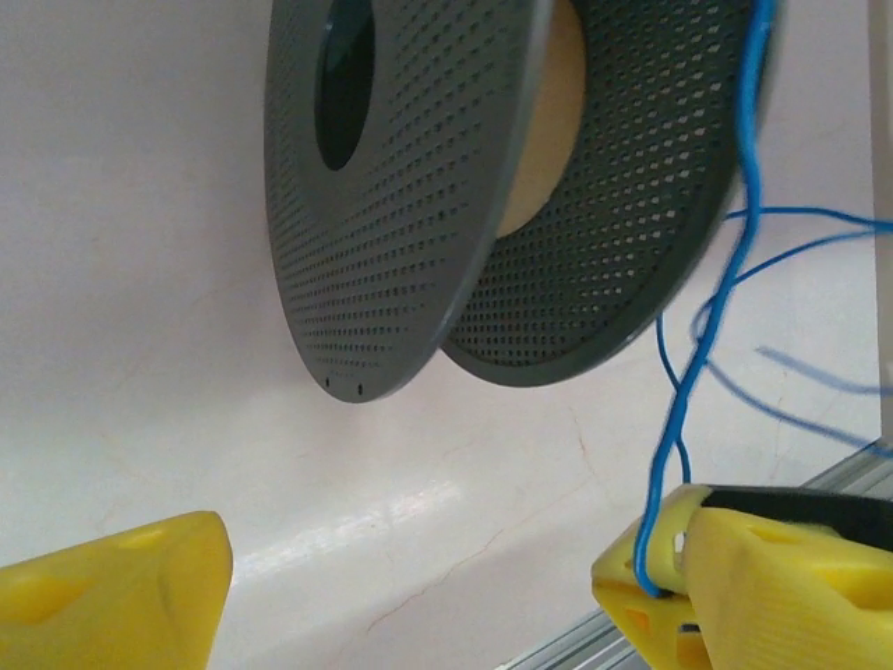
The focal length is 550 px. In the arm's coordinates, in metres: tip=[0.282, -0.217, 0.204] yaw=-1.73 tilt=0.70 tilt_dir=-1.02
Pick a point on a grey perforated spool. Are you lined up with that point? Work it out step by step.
Grey perforated spool: pixel (420, 210)
Where the gripper would land if lowered vertically: (240, 408)
Gap right in the image: about 0.008 m
Gap up in the image: about 0.062 m
Image right, in the arm's axes = (cos(yaw), sin(yaw)) = (cos(-1.73), sin(-1.73)) = (-0.159, -0.987)
Image up, in the arm's axes = (-sin(yaw), cos(yaw)) = (0.987, -0.159)
Move = gap right * image right + gap up * image up = 0.008 * (-0.159, -0.987) + 0.062 * (0.987, -0.159) = (0.060, -0.018) m
Goal = tip + move = (0.282, -0.217) + (0.060, -0.018) = (0.342, -0.235) m
Distance to move = sqrt(0.060^2 + (-0.018)^2) = 0.063 m
Lined up (within 0.02 m)? 0.063 >= 0.02, so no
